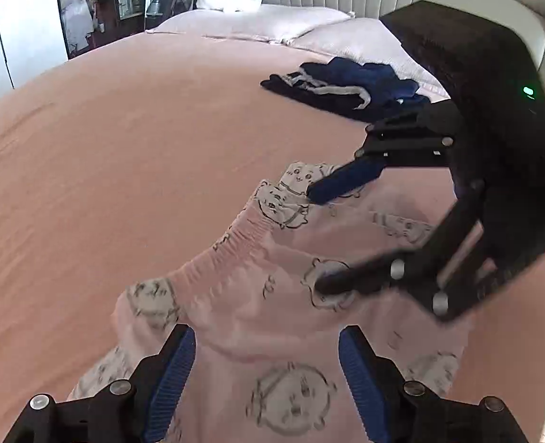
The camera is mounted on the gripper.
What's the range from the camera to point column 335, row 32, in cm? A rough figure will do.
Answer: 68 centimetres
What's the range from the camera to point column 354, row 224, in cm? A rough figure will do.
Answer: 23 centimetres
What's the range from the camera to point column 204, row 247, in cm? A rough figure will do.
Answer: 22 centimetres
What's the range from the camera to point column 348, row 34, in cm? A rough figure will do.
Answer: 66 centimetres
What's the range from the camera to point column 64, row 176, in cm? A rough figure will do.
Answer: 29 centimetres
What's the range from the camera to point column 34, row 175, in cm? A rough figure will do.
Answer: 29 centimetres
